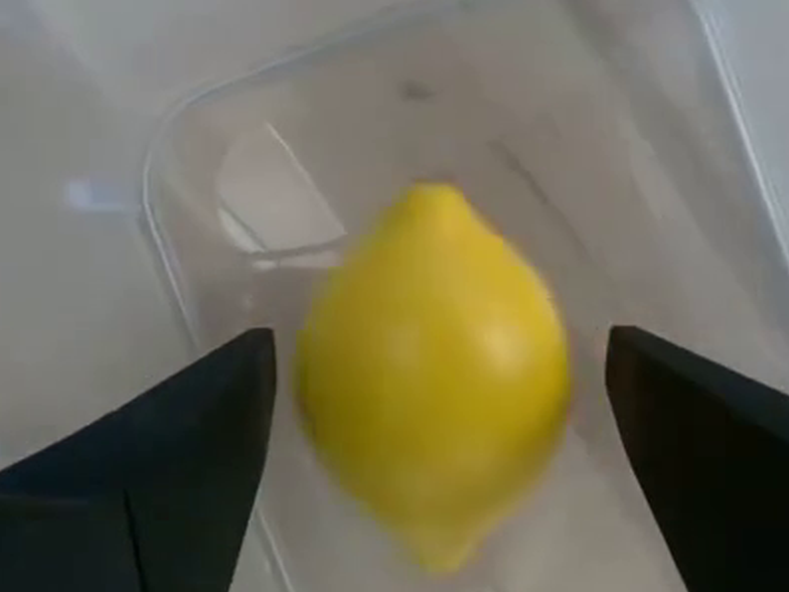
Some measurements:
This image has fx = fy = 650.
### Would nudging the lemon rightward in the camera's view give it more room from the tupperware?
no

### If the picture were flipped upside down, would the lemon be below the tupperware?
no

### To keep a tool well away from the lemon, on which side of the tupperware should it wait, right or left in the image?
right

